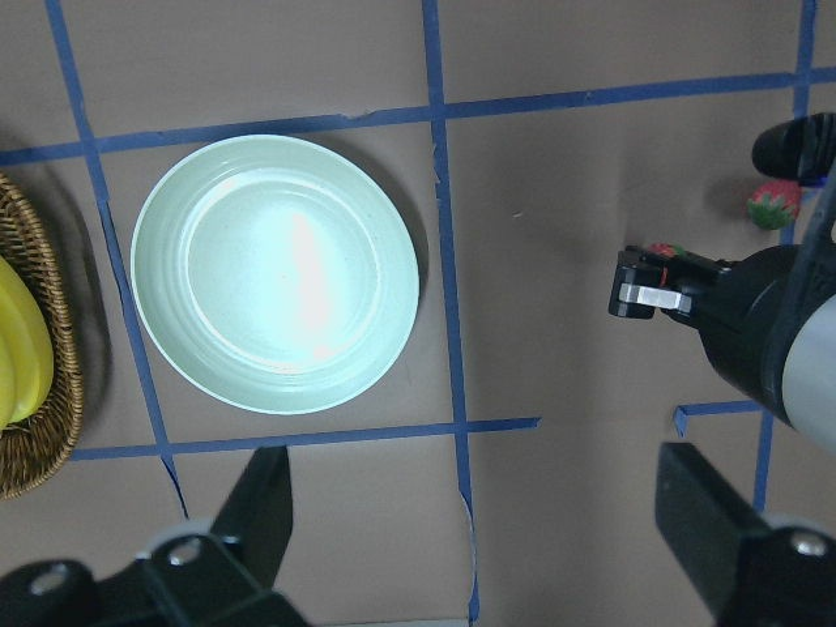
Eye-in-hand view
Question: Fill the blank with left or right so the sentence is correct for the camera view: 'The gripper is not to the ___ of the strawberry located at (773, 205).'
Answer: right

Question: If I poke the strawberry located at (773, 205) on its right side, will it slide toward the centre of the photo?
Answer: yes

